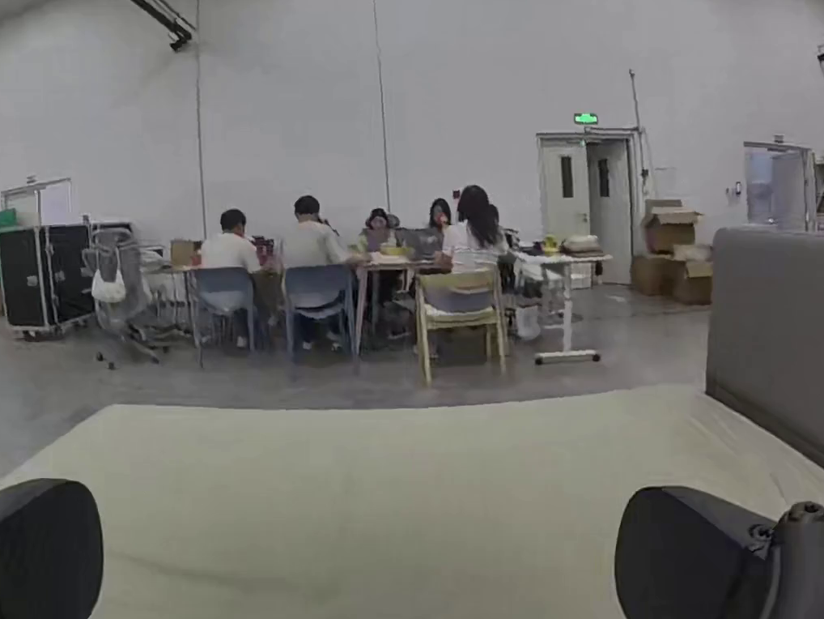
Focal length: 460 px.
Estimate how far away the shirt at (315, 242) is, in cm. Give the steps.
Physical size ≈ 43.5 cm
Edges: (281, 246), (340, 240)
Size in pixels = √((340 - 281)² + (246 - 240)²) = 59 px
Depth = focal length · physical size / size in pixels = 460 · 43.5 / 59 = 339.2 cm
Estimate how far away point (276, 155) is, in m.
6.060
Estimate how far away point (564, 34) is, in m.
5.608
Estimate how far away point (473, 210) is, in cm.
292.6
